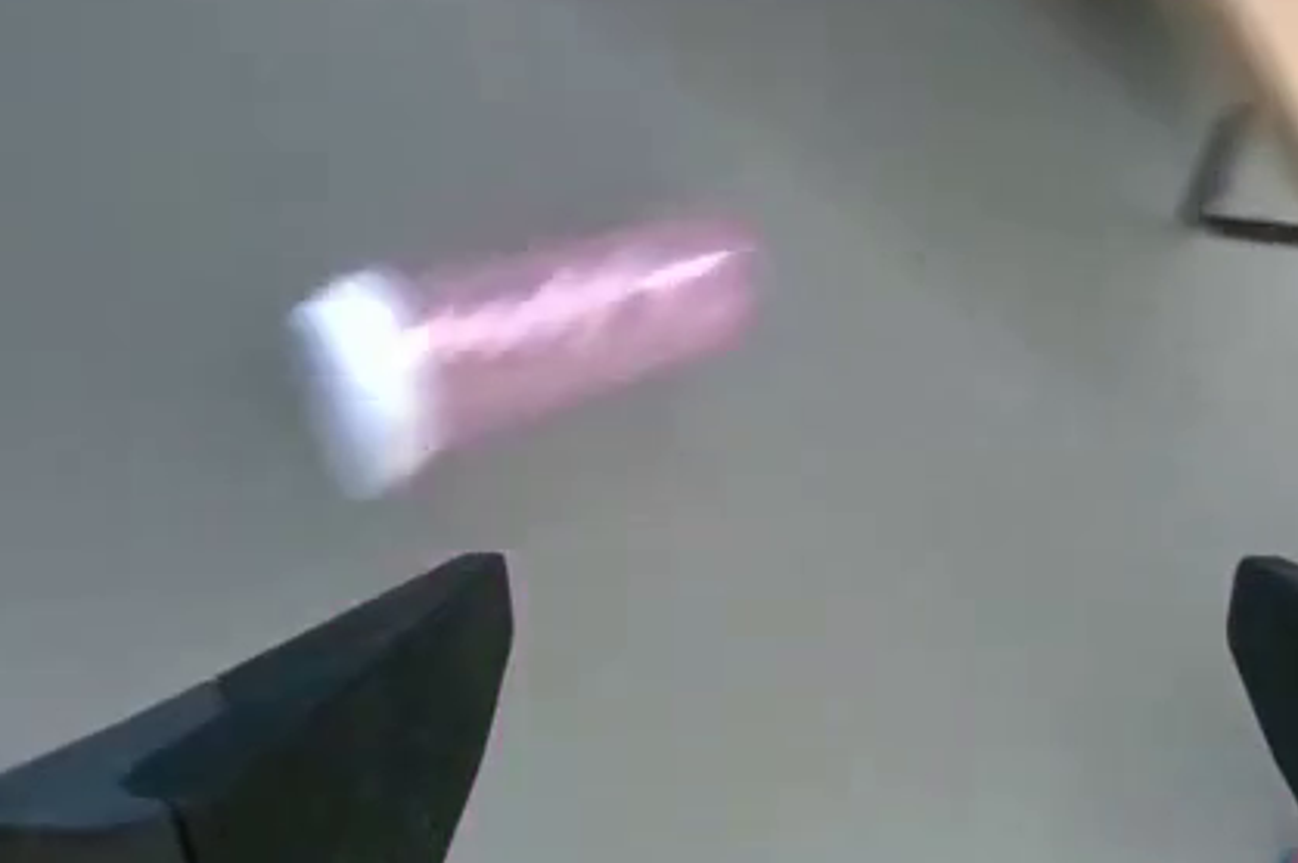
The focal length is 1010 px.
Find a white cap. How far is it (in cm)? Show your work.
Pixel: (358, 349)
Edges: (341, 279), (392, 484)
Size in the image = sqrt((392 - 341)^2 + (484 - 279)^2) = 211 px
Actual size ≈ 3.2 cm
Distance = focal length * actual size / size in the image = 1010 * 3.2 / 211 = 15.3 cm
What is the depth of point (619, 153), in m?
0.16
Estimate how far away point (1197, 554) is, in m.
0.28
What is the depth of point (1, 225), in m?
0.12
